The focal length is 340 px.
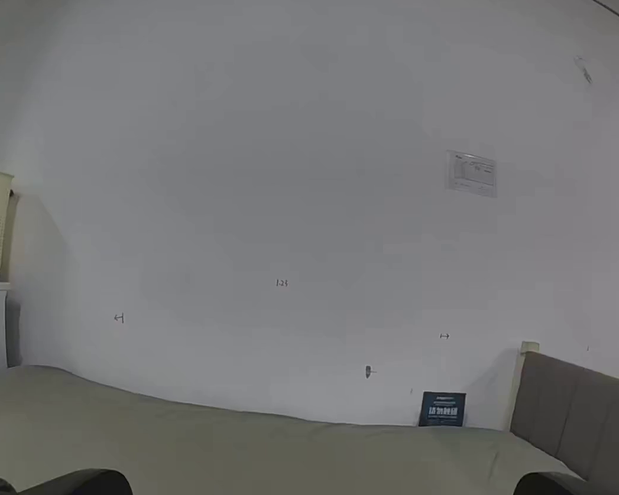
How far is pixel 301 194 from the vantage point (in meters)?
1.218

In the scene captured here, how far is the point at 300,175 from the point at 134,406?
997 mm

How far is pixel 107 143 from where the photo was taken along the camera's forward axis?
1271mm

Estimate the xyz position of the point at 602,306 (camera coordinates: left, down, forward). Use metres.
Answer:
(-1.335, 0.203, 1.133)

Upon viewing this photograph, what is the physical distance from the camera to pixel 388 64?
1283 mm

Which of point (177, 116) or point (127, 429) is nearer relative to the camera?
point (127, 429)

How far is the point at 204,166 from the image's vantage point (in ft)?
4.070

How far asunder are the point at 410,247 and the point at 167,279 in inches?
35.59

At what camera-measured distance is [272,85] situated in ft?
4.190

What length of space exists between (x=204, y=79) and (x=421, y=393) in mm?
1529

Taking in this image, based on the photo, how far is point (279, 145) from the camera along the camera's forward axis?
124.4cm

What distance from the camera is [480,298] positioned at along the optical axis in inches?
45.42

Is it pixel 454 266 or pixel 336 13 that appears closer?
pixel 454 266

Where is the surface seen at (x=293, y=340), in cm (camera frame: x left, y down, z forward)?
(5.8, 32.6, 114.9)

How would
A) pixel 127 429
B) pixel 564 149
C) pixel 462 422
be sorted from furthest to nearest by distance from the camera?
pixel 564 149, pixel 462 422, pixel 127 429

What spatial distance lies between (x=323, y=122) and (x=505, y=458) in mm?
1320

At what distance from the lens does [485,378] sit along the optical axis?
43.71 inches

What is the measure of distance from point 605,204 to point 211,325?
72.19 inches

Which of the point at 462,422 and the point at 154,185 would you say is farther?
the point at 154,185

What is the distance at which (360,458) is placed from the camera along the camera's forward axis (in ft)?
2.552

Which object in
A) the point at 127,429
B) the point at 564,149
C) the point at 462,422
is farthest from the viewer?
the point at 564,149

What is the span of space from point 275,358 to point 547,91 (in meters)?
1.739

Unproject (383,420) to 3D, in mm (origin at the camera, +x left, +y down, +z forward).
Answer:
(-273, 633, 1101)
